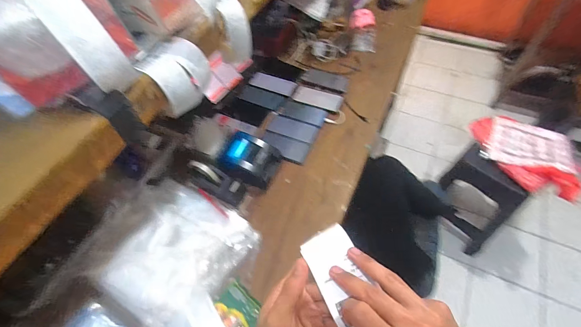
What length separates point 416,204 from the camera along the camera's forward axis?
1082 millimetres

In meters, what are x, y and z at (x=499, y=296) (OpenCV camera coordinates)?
(0.943, 0.601, 1.295)

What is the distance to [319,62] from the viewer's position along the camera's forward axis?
107.2cm

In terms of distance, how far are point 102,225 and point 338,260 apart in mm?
604

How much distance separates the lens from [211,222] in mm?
724

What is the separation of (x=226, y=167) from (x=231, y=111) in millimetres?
286

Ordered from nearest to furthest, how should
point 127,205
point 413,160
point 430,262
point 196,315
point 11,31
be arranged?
1. point 11,31
2. point 196,315
3. point 127,205
4. point 430,262
5. point 413,160

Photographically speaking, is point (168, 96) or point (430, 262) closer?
point (168, 96)

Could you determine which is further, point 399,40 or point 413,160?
point 413,160

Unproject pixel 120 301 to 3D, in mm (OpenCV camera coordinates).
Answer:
(-365, 297, 617)

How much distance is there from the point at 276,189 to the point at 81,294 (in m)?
0.499

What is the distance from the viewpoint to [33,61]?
1.305 feet

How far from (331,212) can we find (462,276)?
1002mm

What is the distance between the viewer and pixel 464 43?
80.11 inches

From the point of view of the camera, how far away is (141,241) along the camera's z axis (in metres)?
0.658

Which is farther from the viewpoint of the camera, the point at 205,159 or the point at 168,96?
the point at 205,159

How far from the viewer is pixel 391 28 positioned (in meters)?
1.304

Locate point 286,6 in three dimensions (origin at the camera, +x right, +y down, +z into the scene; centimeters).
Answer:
(-1.7, -60.9, 111.4)

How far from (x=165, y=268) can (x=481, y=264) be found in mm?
1450

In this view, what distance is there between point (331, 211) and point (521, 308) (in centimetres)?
115.8

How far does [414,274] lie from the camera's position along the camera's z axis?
1088 millimetres

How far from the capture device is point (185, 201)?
0.760 metres

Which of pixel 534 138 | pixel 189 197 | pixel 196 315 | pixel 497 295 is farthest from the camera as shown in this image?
pixel 497 295
